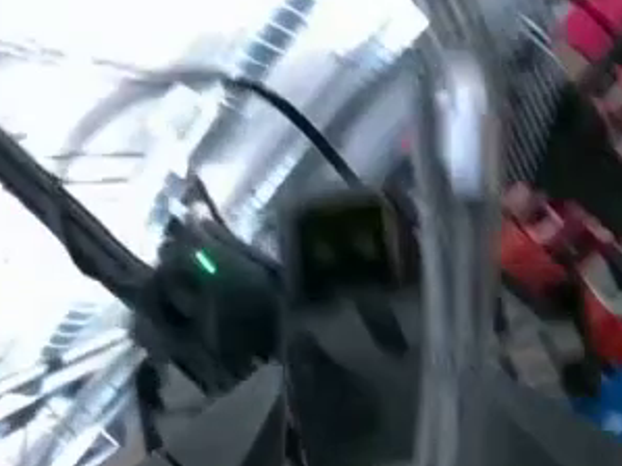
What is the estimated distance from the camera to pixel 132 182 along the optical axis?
13.652 feet

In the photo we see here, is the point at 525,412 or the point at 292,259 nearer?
the point at 525,412

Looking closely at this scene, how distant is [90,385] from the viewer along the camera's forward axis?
14.740 feet

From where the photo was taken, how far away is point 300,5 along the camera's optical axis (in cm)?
438.7

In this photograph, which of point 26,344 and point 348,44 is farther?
point 348,44

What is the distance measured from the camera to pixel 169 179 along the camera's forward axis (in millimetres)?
4452

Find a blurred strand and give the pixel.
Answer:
(439,254)

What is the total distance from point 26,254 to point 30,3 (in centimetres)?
142.6

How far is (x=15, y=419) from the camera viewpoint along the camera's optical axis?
408.1cm

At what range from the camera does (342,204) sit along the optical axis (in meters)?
0.293

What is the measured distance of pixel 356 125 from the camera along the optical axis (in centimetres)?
497.6

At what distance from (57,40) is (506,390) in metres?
3.337

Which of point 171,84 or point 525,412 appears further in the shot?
point 171,84

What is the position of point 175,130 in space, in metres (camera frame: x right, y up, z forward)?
(-0.843, 0.635, 4.254)

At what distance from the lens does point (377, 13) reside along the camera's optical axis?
4829mm

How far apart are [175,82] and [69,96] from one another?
767 mm

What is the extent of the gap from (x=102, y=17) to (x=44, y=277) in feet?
5.165

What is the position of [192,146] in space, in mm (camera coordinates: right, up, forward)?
(-777, 559, 4467)
